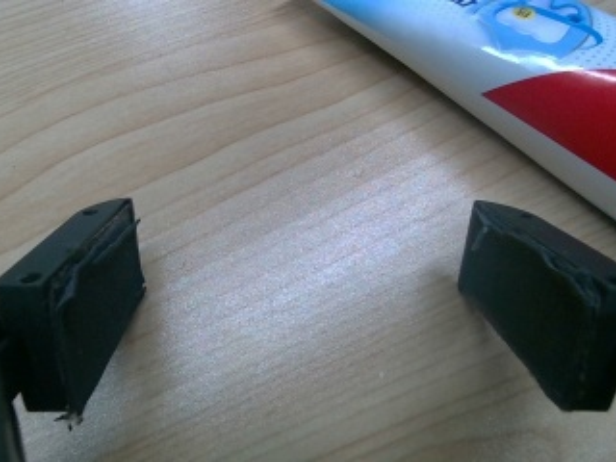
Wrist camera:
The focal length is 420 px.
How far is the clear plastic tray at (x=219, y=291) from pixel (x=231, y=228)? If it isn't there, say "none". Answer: none
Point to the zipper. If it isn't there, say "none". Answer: none
Please report the distance between the lens and the toothpaste tube at (x=582, y=87). If it isn't there, say "none". Answer: 10.4cm.
